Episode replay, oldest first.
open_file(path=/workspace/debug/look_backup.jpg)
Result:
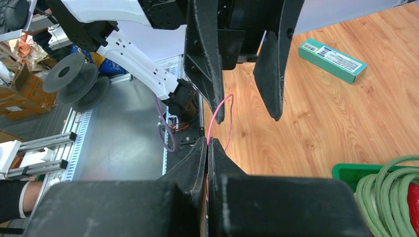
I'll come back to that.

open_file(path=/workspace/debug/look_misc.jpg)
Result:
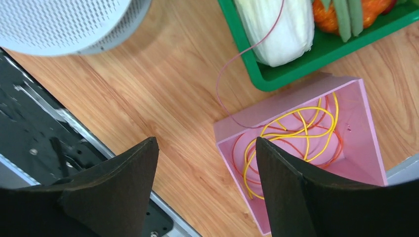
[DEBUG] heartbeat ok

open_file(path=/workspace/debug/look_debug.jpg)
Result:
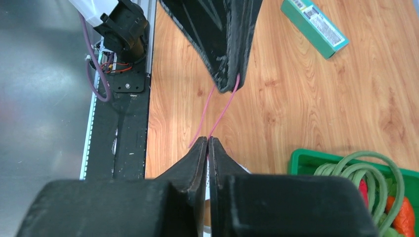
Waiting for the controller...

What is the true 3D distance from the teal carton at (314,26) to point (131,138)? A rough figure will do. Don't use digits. twenty inches
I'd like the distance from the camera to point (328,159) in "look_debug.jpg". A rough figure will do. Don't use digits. fifteen inches
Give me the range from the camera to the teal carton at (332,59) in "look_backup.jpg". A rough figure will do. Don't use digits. twenty-three inches
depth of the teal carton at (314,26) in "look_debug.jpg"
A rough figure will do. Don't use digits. twenty inches
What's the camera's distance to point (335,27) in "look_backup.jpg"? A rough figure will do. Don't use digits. twenty-eight inches
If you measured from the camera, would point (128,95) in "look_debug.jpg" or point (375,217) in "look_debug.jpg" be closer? point (375,217) in "look_debug.jpg"
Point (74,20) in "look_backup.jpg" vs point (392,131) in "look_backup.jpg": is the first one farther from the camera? no
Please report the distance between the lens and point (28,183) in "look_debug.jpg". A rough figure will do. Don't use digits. seventeen inches
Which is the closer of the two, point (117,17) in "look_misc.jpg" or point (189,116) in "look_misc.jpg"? point (117,17) in "look_misc.jpg"
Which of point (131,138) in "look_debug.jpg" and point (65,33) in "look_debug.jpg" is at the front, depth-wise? point (131,138) in "look_debug.jpg"
